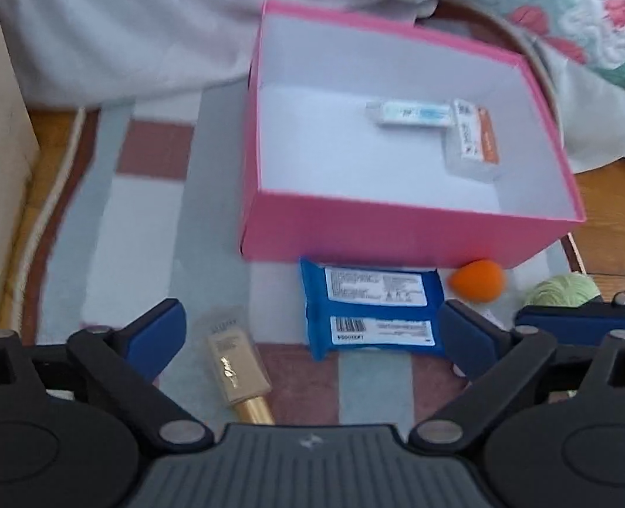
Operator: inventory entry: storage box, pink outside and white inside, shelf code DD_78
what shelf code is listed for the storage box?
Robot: the storage box is listed under shelf code DD_78.
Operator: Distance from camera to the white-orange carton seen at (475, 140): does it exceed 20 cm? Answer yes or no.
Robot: Yes
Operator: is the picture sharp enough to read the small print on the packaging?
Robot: no, the image is a bit soft and the small print is too blurry to read.
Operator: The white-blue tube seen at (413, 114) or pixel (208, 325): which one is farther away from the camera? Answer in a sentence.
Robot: It would be the white-blue tube seen at (413, 114).
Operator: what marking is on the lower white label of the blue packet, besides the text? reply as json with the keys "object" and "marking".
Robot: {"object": "blue packet", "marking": "barcode"}
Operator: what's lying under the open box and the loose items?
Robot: a patterned rug on a wooden floor
